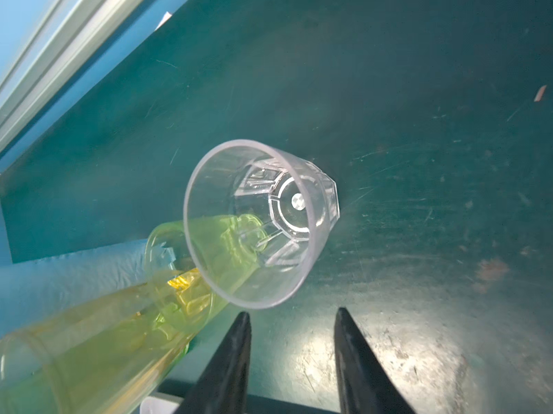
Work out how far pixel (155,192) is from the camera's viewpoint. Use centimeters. 29.5
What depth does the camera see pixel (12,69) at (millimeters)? 234
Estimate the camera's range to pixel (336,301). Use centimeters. 19.9
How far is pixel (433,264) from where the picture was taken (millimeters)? 160
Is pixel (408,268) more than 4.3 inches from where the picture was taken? Yep.
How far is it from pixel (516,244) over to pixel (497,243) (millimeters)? 9
